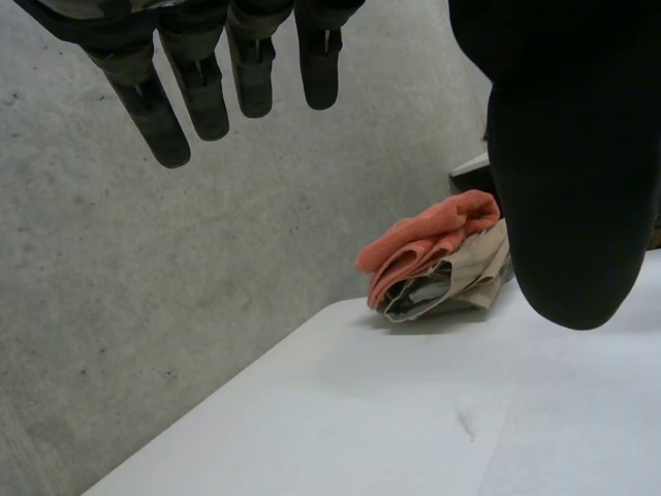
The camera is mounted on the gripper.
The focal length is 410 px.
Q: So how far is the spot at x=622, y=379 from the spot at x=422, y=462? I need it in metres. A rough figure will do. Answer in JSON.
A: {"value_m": 0.20}
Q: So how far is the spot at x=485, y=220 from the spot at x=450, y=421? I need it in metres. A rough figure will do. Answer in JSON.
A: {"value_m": 0.33}
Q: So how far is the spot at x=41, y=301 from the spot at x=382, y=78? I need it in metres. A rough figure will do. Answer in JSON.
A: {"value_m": 1.29}
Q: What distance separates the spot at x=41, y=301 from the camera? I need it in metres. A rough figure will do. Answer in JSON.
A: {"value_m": 0.58}
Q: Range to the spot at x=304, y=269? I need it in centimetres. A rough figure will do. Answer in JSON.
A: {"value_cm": 100}
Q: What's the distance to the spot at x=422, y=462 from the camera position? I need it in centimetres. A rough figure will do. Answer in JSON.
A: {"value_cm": 37}
